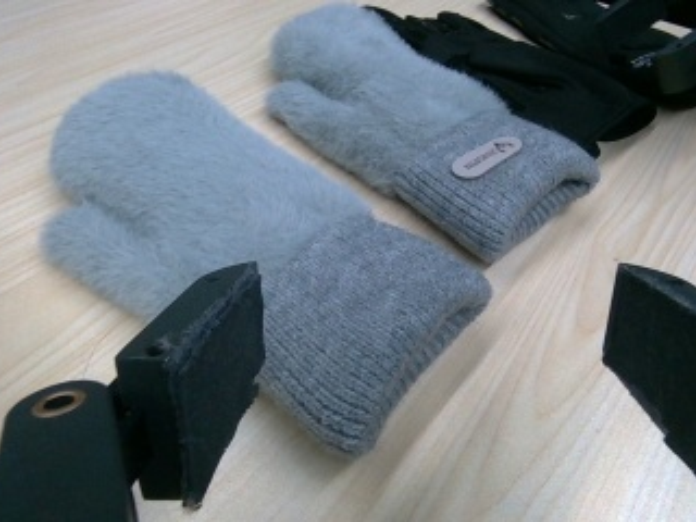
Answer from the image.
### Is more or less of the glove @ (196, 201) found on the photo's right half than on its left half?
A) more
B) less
B)

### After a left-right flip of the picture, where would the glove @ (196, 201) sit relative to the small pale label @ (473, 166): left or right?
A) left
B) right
B)

